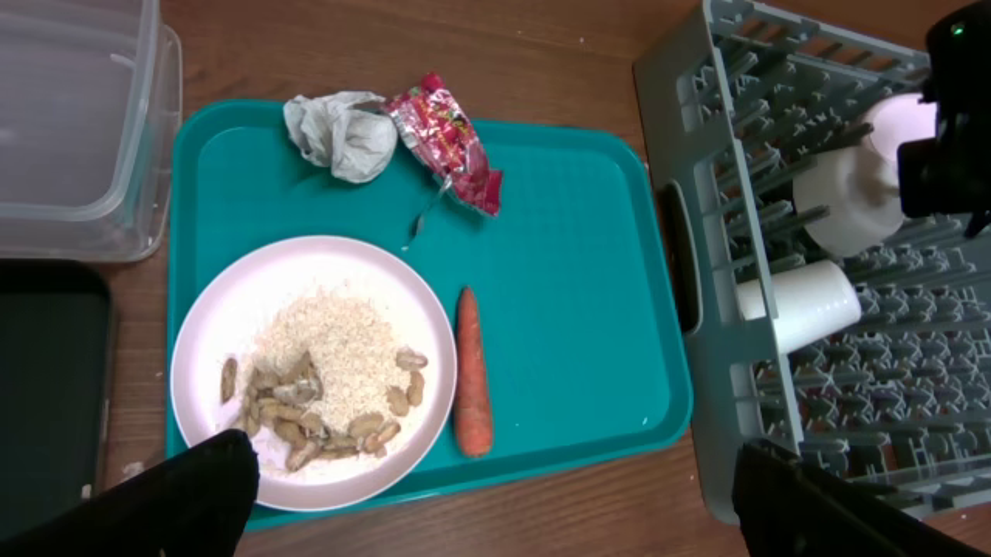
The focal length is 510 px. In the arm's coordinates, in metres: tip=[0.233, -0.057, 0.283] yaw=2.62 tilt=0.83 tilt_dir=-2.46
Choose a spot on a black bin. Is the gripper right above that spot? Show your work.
Black bin: at (45, 386)
Where the gripper would land: (342, 439)
Error right in the picture ~ -0.177 m
Error up in the picture ~ 0.029 m
Picture right, in the arm's axes = (cos(yaw), sin(yaw)) = (cos(2.62), sin(2.62)) = (-0.867, 0.498)
Picture up, in the arm's axes = (-sin(yaw), cos(yaw)) = (-0.498, -0.867)
Move = error right * picture right + error up * picture up = -0.177 * (-0.867, 0.498) + 0.029 * (-0.498, -0.867) = (0.139, -0.113) m
Goal = tip + move = (0.233, -0.057) + (0.139, -0.113) = (0.372, -0.170) m
Distance to move = sqrt(0.139**2 + (-0.113)**2) = 0.179 m
Lined up (within 0.02 m)? 0.179 >= 0.02, so no
